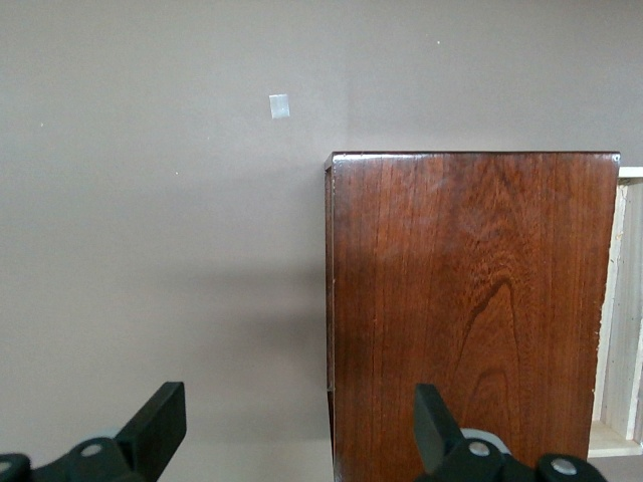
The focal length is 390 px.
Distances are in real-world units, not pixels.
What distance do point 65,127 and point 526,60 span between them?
0.62 metres

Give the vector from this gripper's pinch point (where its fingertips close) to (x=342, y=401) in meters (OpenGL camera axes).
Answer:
(0.027, -0.084, -0.200)

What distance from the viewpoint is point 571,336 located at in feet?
1.20

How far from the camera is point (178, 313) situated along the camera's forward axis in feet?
1.82

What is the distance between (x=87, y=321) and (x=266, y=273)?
0.27 metres

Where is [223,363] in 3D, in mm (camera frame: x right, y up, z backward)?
(-148, -173, -570)

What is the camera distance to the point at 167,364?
567mm

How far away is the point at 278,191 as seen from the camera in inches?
20.98

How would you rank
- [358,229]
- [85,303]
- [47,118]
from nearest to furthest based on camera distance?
[358,229], [47,118], [85,303]

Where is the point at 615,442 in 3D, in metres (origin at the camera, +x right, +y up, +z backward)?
(0.331, -0.224, -0.440)

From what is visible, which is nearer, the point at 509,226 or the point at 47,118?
the point at 509,226

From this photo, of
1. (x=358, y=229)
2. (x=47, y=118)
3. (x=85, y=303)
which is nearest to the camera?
(x=358, y=229)

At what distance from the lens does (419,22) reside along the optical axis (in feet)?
1.66

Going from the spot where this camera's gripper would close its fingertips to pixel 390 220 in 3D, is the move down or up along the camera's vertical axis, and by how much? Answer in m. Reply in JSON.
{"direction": "up", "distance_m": 0.084}

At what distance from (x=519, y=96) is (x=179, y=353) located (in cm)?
59.9

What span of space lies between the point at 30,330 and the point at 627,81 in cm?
90.2

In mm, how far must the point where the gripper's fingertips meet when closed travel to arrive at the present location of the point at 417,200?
219

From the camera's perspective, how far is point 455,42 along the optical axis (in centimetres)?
51.1

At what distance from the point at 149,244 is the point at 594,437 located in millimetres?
605

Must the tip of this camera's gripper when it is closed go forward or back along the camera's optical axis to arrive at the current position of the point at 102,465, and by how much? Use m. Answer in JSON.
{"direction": "back", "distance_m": 0.065}

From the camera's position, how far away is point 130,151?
516 mm

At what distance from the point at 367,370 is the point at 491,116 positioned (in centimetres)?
38.5

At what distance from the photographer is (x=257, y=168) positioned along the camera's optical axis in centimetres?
52.7

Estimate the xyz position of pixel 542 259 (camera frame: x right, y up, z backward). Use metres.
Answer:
(0.197, -0.013, -0.351)

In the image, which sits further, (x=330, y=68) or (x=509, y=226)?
(x=330, y=68)

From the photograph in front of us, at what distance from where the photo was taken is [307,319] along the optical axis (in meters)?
0.56

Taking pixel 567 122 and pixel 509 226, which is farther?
pixel 567 122
